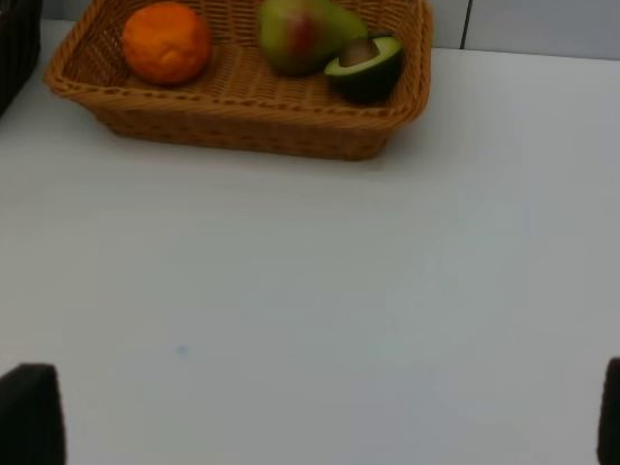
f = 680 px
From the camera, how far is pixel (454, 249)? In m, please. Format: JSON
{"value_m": 0.501}
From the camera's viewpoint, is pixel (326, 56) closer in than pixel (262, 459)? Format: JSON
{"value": false}
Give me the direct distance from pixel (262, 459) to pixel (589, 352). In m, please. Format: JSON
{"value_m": 0.219}
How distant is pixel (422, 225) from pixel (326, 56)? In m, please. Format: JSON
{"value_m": 0.186}
